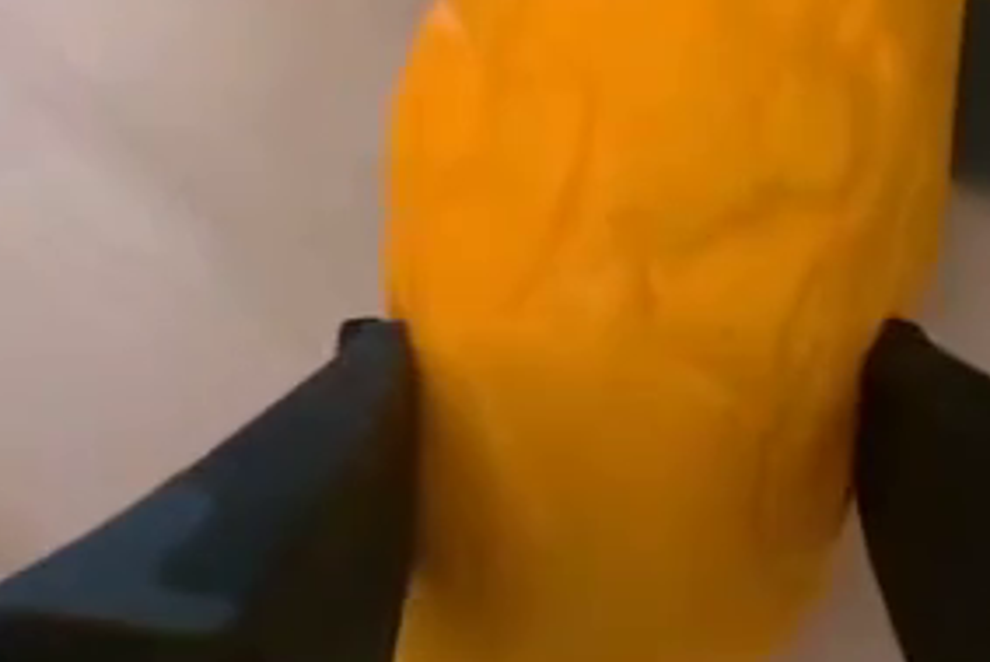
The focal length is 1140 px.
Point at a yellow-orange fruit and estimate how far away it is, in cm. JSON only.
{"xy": [676, 166], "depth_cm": 9.5}
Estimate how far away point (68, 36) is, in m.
0.19
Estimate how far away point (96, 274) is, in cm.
17.5
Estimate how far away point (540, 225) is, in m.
0.10
